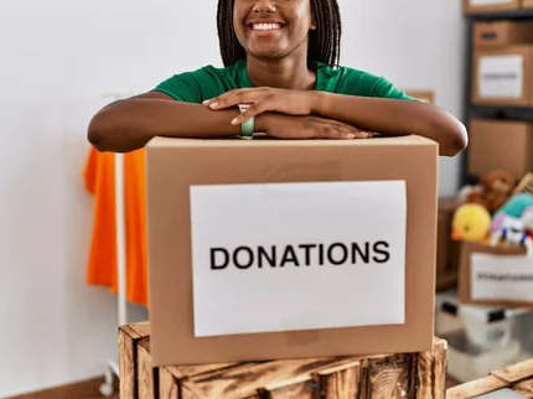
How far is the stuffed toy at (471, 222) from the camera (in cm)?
320.5
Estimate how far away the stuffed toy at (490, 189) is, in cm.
343.2
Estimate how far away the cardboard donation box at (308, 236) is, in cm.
84.7
